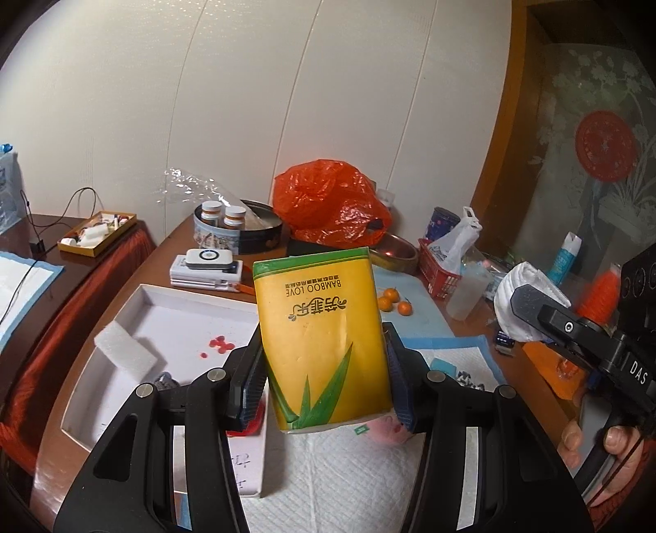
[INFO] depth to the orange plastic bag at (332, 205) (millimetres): 621
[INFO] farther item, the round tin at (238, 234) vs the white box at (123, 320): round tin
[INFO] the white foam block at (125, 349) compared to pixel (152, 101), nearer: white foam block at (125, 349)
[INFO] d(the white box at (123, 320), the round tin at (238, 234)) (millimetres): 338
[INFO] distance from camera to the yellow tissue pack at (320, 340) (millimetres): 91
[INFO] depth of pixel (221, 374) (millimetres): 75
